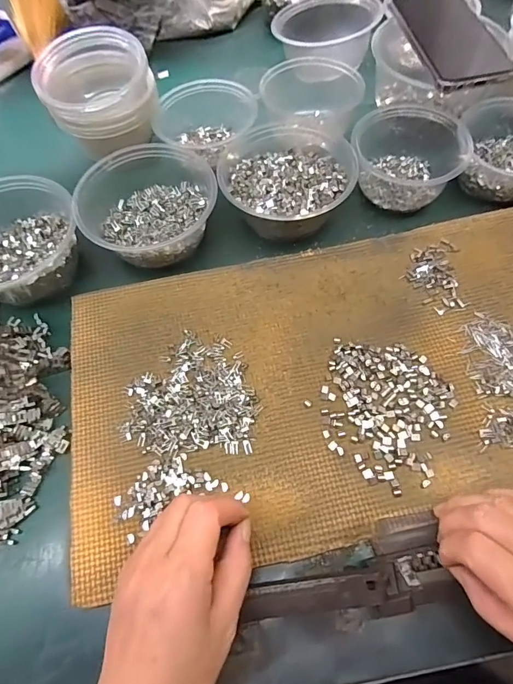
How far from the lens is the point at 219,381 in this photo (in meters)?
0.34

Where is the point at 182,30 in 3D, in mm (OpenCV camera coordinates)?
(-109, -458, 585)

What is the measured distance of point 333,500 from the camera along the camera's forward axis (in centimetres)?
29.8

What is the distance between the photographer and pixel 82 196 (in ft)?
1.25

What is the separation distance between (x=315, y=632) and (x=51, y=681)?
176 millimetres

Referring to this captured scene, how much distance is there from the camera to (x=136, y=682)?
20.0 centimetres

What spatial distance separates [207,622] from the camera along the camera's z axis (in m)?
0.21

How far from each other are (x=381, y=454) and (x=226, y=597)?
0.15 m

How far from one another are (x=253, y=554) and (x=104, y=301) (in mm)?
262

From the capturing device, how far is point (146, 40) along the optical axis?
0.57 metres

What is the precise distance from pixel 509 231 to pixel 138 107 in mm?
414

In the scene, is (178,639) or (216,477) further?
(216,477)

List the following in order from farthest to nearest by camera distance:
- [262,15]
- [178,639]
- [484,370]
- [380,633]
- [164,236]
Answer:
[262,15], [164,236], [484,370], [380,633], [178,639]

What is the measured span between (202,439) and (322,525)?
0.11 m

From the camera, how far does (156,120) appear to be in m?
0.43

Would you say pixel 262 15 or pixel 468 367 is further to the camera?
pixel 262 15

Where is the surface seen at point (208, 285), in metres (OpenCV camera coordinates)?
(-0.048, -0.056, 0.395)

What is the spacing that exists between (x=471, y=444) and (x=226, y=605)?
21.6cm

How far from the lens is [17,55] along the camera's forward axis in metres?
0.56

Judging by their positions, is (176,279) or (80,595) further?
(176,279)

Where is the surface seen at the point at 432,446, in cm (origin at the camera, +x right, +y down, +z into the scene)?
(13.8, 8.2, 31.2)

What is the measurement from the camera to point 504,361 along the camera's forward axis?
34.0 cm

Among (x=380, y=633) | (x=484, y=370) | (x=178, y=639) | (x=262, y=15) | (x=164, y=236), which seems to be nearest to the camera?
(x=178, y=639)
